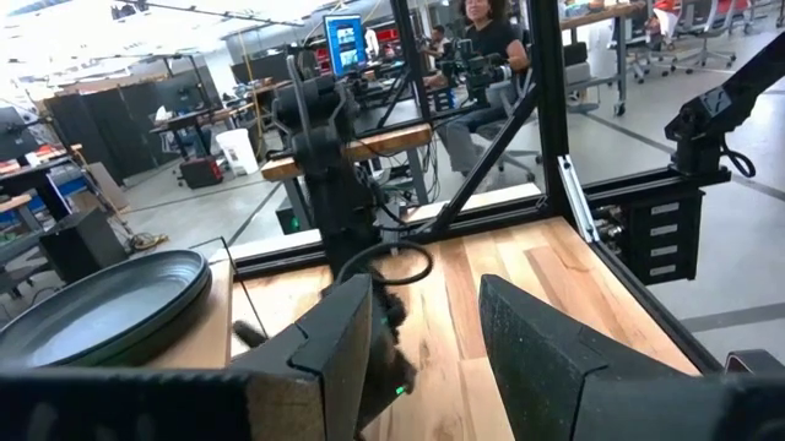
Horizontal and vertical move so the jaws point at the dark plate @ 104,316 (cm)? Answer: 31.5 to the left, 17.5 down
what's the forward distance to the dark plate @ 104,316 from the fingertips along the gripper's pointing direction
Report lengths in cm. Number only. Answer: 25.5
